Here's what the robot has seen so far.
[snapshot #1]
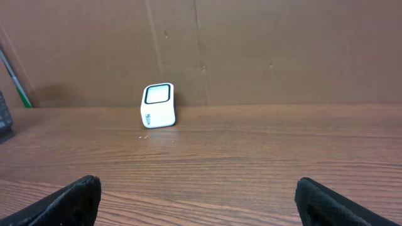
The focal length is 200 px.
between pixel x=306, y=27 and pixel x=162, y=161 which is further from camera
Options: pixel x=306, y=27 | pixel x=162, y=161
pixel x=306, y=27

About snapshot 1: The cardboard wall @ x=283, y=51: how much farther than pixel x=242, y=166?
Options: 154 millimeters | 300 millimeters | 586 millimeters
154 millimeters

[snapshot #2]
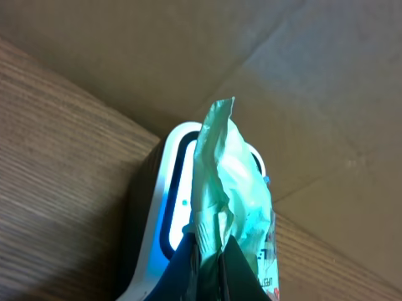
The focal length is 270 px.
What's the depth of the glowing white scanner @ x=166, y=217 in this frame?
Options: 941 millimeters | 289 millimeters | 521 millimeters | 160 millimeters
160 millimeters

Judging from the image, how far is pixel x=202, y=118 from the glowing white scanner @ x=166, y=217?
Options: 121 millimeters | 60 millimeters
121 millimeters

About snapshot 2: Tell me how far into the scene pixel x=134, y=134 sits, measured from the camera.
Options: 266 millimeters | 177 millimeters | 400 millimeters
266 millimeters

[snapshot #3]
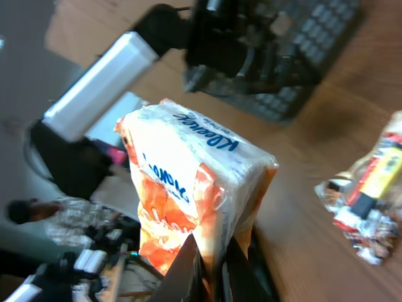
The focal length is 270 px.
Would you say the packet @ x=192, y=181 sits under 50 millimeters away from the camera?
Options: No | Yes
No

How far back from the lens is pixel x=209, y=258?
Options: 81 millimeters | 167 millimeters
81 millimeters

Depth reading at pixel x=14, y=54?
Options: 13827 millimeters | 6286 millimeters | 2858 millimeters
2858 millimeters

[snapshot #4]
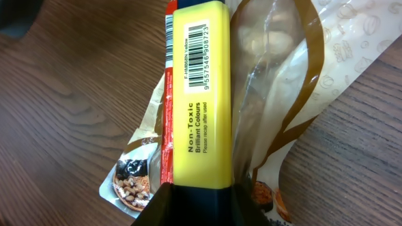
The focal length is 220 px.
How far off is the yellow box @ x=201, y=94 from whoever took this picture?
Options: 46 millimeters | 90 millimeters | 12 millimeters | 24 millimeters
90 millimeters

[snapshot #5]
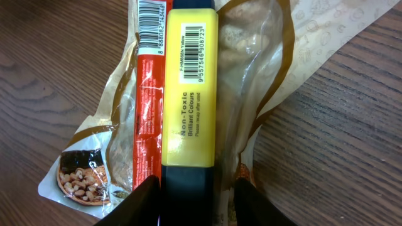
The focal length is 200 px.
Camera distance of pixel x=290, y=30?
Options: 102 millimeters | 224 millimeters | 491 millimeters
102 millimeters

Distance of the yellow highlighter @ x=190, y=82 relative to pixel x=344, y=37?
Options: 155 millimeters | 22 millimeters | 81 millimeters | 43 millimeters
81 millimeters

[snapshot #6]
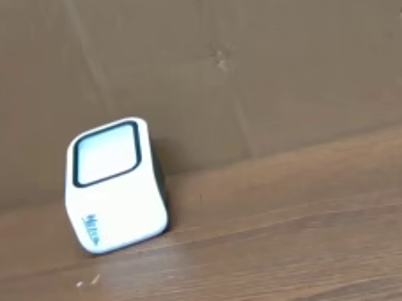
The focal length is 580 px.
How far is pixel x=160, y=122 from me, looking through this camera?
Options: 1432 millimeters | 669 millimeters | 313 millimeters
669 millimeters

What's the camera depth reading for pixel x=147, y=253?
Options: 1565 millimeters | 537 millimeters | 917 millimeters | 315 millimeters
537 millimeters

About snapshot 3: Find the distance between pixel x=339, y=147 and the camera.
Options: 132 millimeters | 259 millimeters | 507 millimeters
507 millimeters

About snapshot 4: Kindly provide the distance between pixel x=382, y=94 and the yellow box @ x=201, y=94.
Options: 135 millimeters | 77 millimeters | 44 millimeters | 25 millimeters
135 millimeters

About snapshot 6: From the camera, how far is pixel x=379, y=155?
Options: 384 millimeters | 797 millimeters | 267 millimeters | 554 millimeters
554 millimeters

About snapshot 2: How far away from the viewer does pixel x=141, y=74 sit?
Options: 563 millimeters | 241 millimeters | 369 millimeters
241 millimeters

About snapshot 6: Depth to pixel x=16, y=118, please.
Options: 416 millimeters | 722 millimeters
722 millimeters

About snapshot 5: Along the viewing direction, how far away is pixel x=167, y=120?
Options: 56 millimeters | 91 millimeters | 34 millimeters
91 millimeters

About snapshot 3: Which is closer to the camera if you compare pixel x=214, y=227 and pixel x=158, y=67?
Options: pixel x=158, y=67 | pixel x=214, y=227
pixel x=214, y=227

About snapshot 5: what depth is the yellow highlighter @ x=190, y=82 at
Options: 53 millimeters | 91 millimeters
91 millimeters

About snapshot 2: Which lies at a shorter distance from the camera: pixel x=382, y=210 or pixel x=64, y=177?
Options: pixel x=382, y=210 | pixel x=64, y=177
pixel x=64, y=177

